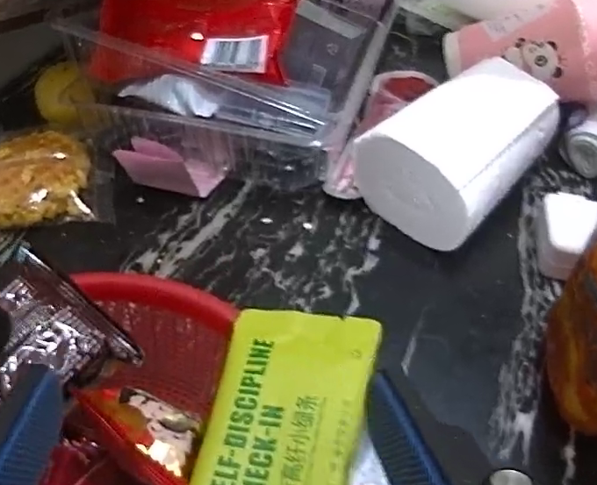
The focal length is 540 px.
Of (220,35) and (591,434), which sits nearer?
(591,434)

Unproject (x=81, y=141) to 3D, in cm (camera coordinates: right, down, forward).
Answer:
(-15.1, -7.1, 35.2)

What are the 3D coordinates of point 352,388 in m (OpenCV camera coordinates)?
(0.018, 0.047, 0.171)

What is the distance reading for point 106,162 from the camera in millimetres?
350

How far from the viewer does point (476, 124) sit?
0.29 meters

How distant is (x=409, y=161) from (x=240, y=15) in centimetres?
15.4

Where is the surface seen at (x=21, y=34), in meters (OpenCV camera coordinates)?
(-0.277, -0.215, 0.470)

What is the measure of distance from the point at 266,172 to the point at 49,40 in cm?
34.9

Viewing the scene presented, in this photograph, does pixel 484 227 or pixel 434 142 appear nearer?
pixel 434 142

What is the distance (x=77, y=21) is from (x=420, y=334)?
0.927ft

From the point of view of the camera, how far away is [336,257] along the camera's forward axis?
30.2 cm

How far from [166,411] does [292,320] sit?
56 millimetres

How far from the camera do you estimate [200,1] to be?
343mm

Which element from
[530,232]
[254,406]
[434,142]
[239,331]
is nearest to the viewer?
[254,406]

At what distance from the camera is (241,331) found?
194 millimetres

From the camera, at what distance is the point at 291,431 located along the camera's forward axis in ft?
0.53

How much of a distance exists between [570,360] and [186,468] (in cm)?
16.5

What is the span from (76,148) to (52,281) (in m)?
0.19

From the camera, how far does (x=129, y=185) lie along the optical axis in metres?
0.34

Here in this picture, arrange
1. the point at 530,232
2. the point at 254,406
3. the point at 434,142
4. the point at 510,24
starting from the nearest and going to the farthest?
the point at 254,406
the point at 434,142
the point at 530,232
the point at 510,24

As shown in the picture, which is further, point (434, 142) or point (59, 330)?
point (434, 142)

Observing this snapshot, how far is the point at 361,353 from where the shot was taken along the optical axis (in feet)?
0.60

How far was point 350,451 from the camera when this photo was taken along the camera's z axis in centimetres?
15.7
